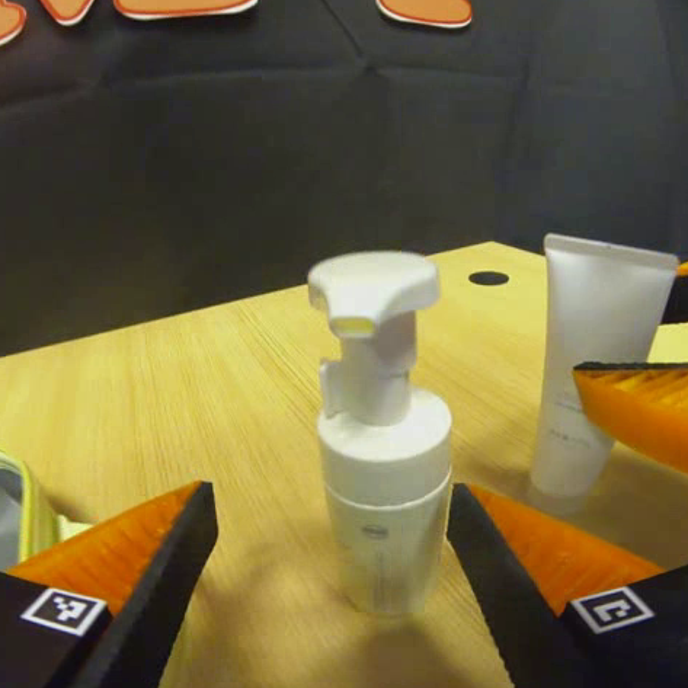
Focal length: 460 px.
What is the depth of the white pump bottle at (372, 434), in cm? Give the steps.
Physical size ≈ 4.0 cm
Opposite edges: (319, 437), (451, 430)
Size in the image = √((451 − 319)² + (437 − 430)²) = 132 px
Depth = focal length × physical size ÷ size in the image = 460 × 4.0 ÷ 132 = 13.9 cm
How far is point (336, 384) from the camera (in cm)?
13.6
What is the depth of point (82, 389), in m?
0.42
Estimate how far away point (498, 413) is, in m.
0.34
